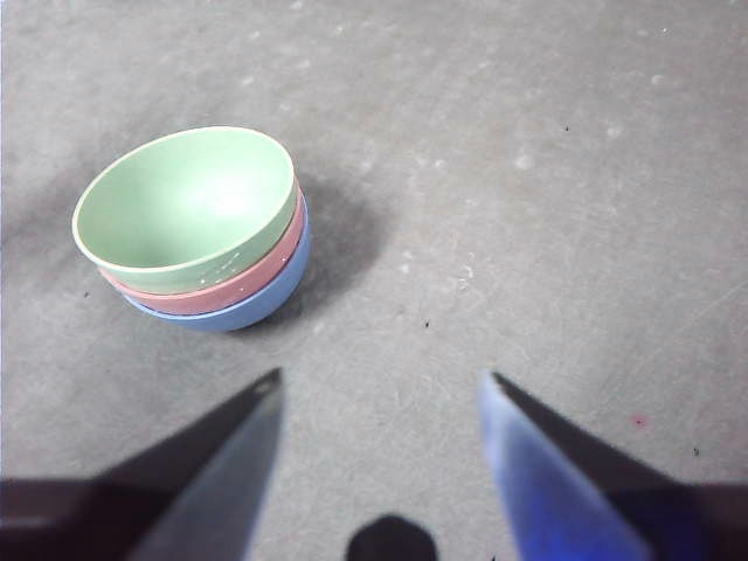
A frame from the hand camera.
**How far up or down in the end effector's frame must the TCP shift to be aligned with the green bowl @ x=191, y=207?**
down 3.0 centimeters

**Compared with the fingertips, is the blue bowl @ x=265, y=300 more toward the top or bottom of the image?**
top

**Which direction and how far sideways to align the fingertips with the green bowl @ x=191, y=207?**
left 15.7 centimeters

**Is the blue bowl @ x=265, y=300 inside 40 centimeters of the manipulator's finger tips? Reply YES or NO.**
YES

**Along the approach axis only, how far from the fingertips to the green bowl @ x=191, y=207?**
roughly 31.1 centimeters

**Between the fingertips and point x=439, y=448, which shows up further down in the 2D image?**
point x=439, y=448

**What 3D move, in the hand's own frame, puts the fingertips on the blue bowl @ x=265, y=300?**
left 8.1 centimeters, down 7.5 centimeters, forward 22.2 centimeters

